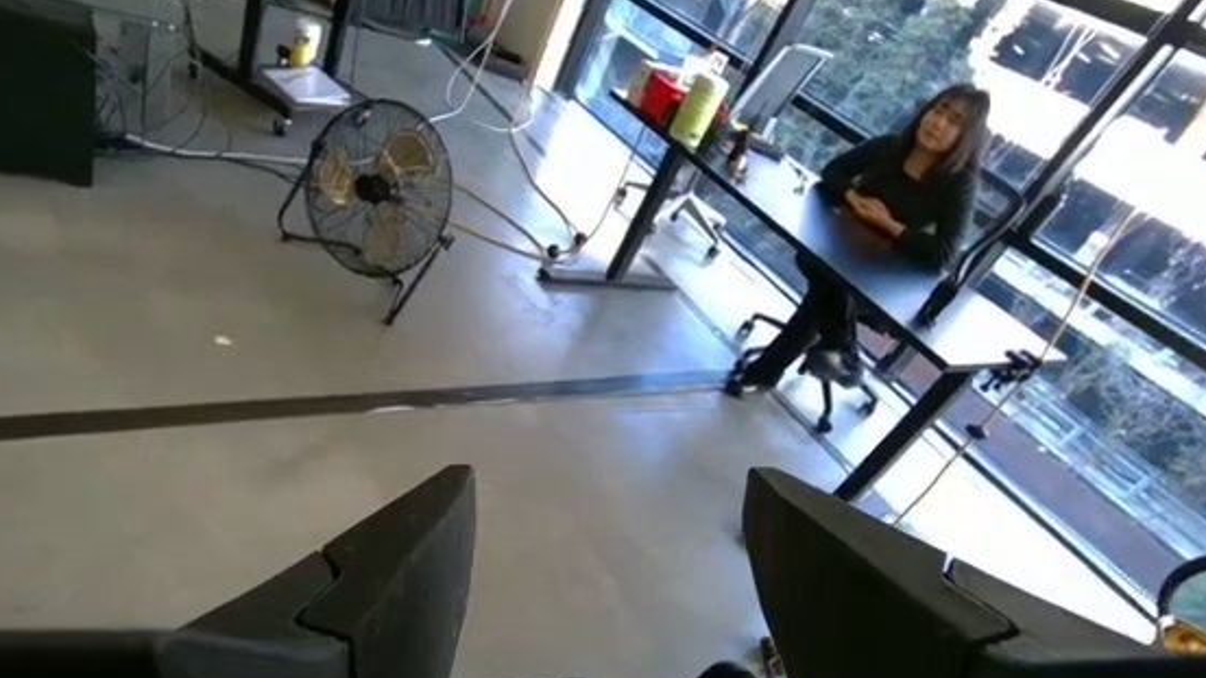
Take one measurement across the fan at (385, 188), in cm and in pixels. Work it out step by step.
Real size ≈ 53.0 cm
Edges: (334, 257), (431, 128)
Size in the image = √((431 − 334)² + (257 − 128)²) = 161 px
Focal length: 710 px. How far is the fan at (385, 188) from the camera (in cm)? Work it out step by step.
Distance = focal length × real size ÷ size in the image = 710 × 53.0 ÷ 161 = 233.7 cm
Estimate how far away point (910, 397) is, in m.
3.221
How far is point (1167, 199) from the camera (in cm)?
265.1
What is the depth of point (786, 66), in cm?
337.7
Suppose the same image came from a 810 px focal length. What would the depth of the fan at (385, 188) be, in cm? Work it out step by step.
Distance = focal length × real size ÷ size in the image = 810 × 53.0 ÷ 161 = 266.6 cm
